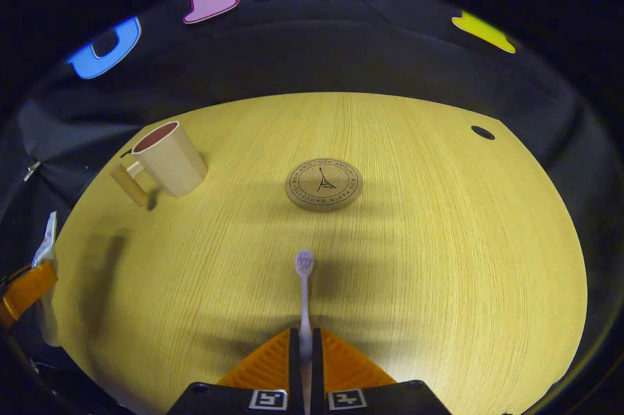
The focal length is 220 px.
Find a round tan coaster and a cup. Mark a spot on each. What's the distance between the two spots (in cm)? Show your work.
Round tan coaster: at (324, 181), depth ≈ 24.8 cm
Cup: at (163, 152), depth ≈ 21.2 cm
Difference across the image ≈ 20.0 cm
Depth difference = 24.8 − 21.2 = 3.6 cm
Straight-line distance = √(difference across the image² + depth difference²) = √(20.0² + 3.6²) = 20.3 cm
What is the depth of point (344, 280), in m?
0.187
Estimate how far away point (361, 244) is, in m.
0.202
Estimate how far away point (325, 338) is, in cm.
12.6
